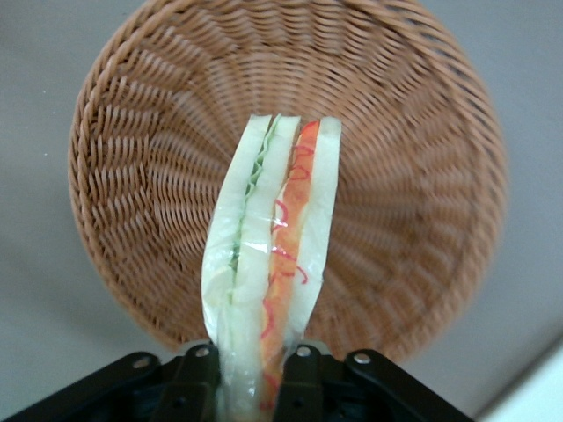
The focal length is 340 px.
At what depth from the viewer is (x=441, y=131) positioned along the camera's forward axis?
21.8 cm

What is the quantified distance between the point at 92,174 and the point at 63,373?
0.260 m

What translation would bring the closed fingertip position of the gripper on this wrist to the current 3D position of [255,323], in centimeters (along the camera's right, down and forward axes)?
(0.2, -1.3, -4.1)

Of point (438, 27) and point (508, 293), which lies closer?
point (438, 27)

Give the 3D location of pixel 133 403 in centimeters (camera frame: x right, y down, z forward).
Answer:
(-4.6, 5.7, 10.4)

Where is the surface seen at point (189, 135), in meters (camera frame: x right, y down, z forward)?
(-0.073, -0.062, 0.264)

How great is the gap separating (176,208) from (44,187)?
5.21 inches

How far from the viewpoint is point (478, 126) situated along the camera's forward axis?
0.192 metres

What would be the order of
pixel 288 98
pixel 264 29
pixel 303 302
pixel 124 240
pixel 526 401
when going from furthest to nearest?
pixel 526 401 > pixel 124 240 > pixel 288 98 > pixel 264 29 > pixel 303 302

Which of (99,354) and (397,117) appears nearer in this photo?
(397,117)

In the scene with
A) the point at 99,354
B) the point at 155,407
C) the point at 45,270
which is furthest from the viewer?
the point at 99,354

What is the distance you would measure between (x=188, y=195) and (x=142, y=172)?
1.65 inches

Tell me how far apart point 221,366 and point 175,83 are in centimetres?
20.6

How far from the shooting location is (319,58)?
23.6cm

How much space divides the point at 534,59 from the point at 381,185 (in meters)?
0.130

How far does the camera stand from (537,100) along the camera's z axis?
0.237 meters

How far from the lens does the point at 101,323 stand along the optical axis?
1.136ft

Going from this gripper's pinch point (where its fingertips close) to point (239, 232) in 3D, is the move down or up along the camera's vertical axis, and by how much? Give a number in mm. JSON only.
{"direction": "up", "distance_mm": 45}

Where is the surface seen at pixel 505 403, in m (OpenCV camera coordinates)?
(0.201, 0.171, 0.309)

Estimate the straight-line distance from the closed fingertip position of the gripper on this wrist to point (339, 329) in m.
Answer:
0.135

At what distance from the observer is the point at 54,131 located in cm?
29.1

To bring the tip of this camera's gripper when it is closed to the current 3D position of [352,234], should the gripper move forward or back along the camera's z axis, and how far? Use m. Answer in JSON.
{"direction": "forward", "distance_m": 0.106}

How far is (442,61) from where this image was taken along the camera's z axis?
0.187 m

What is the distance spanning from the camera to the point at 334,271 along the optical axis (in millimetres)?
282

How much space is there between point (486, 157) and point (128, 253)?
26.3 centimetres

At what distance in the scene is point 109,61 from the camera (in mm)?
211

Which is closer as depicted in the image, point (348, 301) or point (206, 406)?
point (206, 406)
